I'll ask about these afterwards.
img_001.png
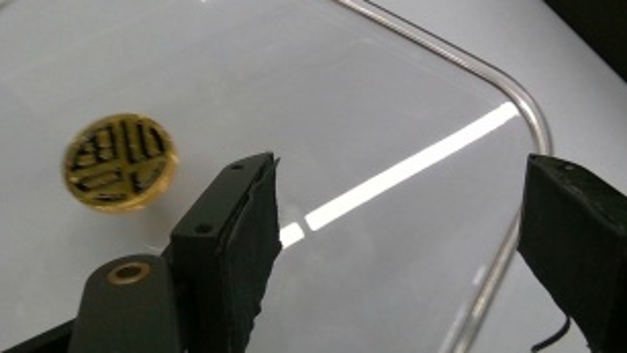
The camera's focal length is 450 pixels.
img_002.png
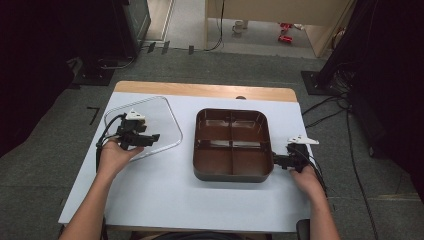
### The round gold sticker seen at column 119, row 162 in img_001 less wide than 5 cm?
Yes

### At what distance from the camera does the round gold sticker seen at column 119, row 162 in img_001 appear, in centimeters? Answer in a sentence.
Judging by eye, the round gold sticker seen at column 119, row 162 in img_001 is 13.5 cm from the camera.

